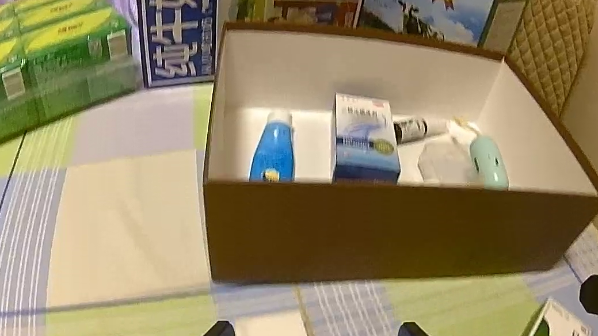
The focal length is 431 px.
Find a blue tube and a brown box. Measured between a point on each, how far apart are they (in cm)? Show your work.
Blue tube: at (273, 148), depth ≈ 43.2 cm
Brown box: at (385, 235), depth ≈ 31.8 cm
Gap in the image plane ≈ 12.8 cm
Depth gap = 43.2 - 31.8 = 11.4 cm
Total distance = √(gap in the image plane² + depth gap²) = √(12.8² + 11.4²) = 17.1 cm
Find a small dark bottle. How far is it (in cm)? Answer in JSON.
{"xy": [411, 129], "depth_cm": 48.8}
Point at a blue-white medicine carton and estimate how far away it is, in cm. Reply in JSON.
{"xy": [365, 137], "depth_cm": 43.1}
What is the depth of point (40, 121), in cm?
42.7
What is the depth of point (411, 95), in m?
0.51
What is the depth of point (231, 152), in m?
0.45
